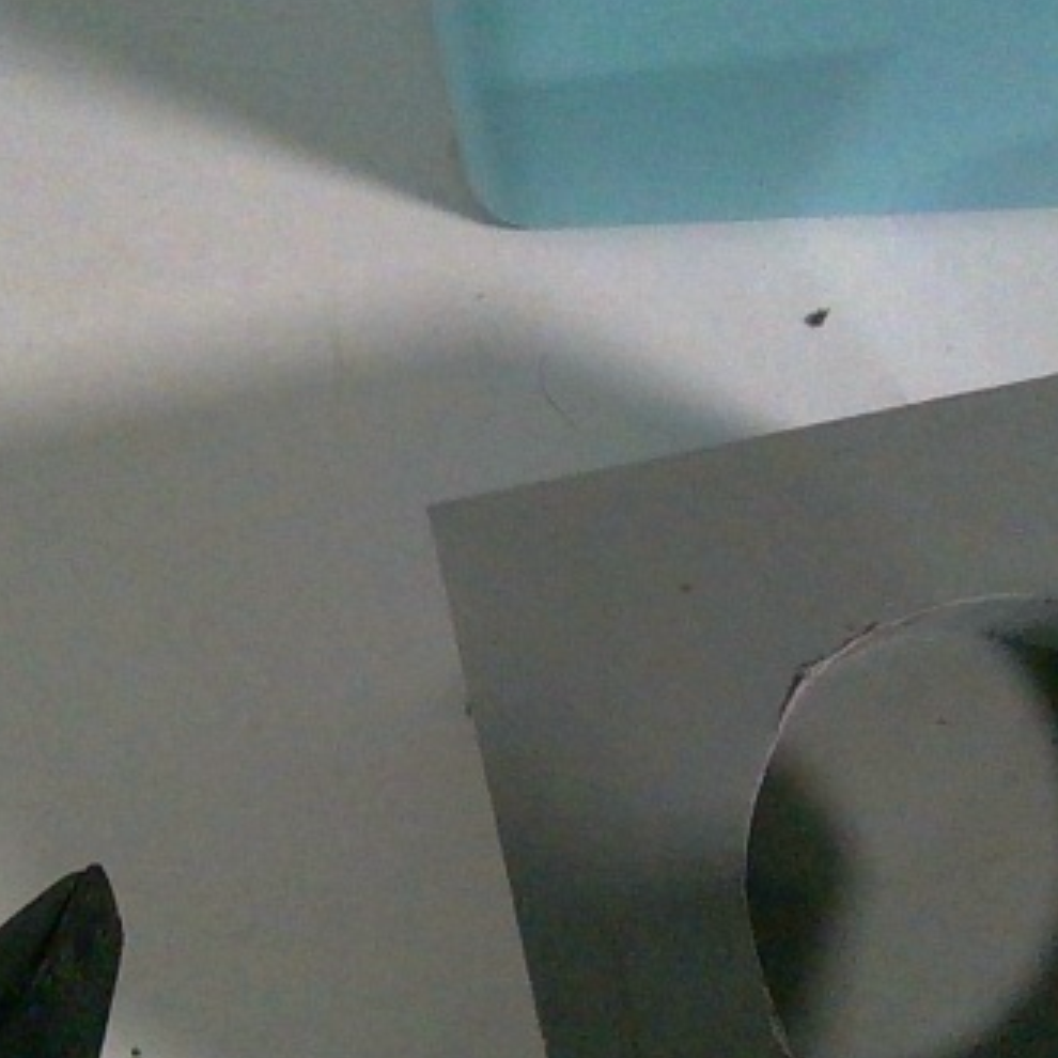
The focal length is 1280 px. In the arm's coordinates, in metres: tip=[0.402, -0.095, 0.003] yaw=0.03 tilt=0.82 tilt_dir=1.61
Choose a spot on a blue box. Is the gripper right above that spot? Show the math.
Blue box: pixel (722, 20)
Spot straight below the gripper: (599, 892)
Offset right in the picture ~ 0.016 m
Offset up in the picture ~ 0.104 m
Picture right, in the arm's axes = (cos(yaw), sin(yaw)) = (cos(0.03), sin(0.03)) = (1.000, 0.030)
Picture up, in the arm's axes = (-sin(yaw), cos(yaw)) = (-0.030, 1.000)
Move = offset right * picture right + offset up * picture up = 0.016 * (1.000, 0.030) + 0.104 * (-0.030, 1.000) = (0.013, 0.104) m
Goal = tip + move = (0.402, -0.095) + (0.013, 0.104) = (0.415, 0.009) m
Length of the move = sqrt(0.013**2 + 0.104**2) = 0.105 m
Lined up (within 0.02 m)? 0.105 >= 0.02, so no
